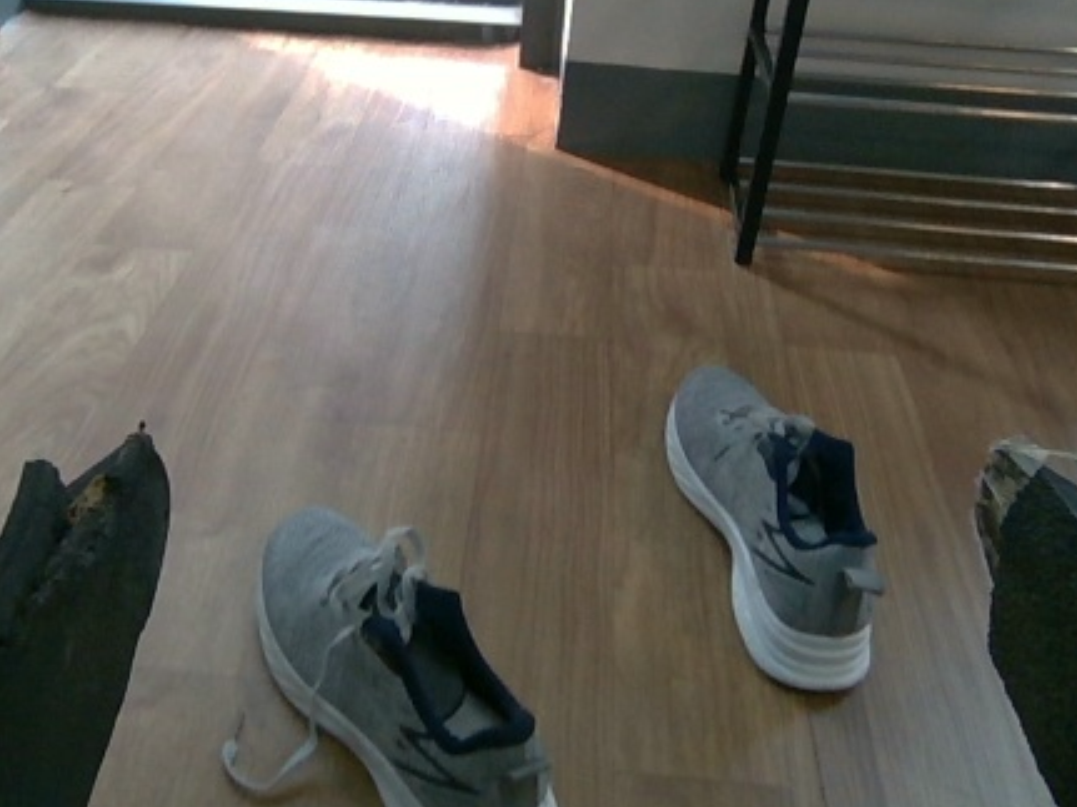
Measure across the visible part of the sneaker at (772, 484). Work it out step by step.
Physical size ≈ 24.1 cm
Endpoints: (724, 369), (857, 682)
Size in the image = √((857 − 724)² + (682 − 369)²) = 340 px
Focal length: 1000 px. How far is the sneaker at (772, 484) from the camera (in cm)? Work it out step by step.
Distance from the camera = focal length × physical size ÷ size in the image = 1000 × 24.1 ÷ 340 = 70.9 cm
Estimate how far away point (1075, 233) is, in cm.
107.6
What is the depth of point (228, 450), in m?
0.80
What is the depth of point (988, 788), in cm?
58.2
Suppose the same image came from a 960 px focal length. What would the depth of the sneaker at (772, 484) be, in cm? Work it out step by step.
Distance from the camera = focal length × physical size ÷ size in the image = 960 × 24.1 ÷ 340 = 68.0 cm
